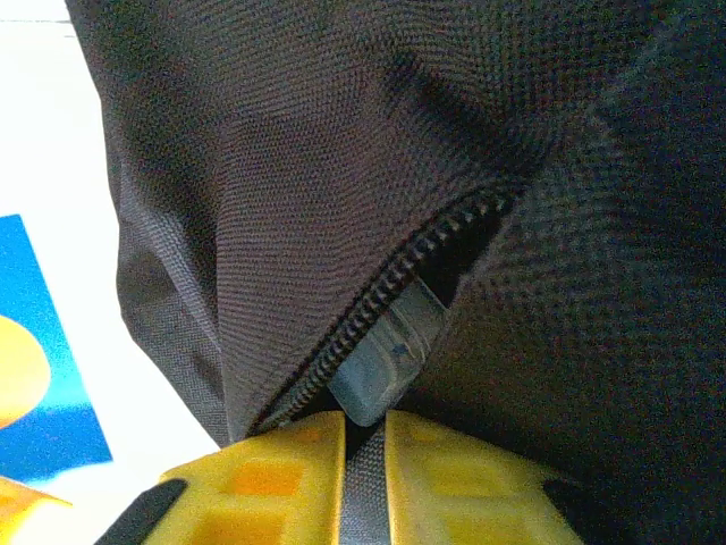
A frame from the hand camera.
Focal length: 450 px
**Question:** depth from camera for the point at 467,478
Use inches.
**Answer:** 2.6

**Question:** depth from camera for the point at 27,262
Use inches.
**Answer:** 23.6

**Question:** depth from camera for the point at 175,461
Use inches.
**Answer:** 28.2

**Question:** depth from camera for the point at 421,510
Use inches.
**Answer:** 2.3

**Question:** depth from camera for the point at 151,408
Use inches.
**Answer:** 27.3

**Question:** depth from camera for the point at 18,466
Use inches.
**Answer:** 23.7

